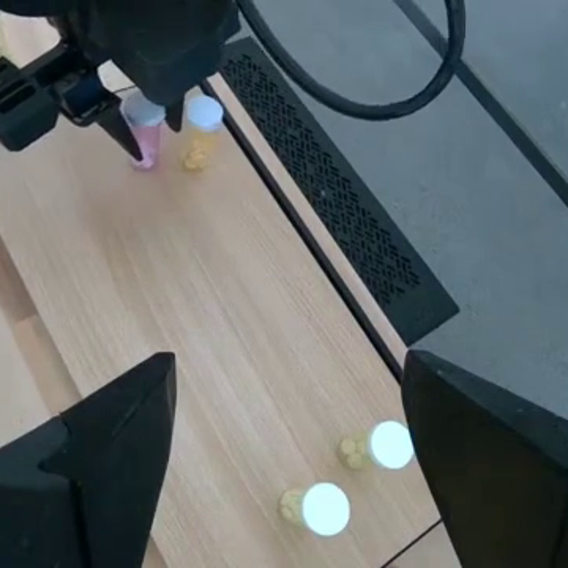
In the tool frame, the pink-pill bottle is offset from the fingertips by 3 inches left, 2 inches up and 11 inches forward.
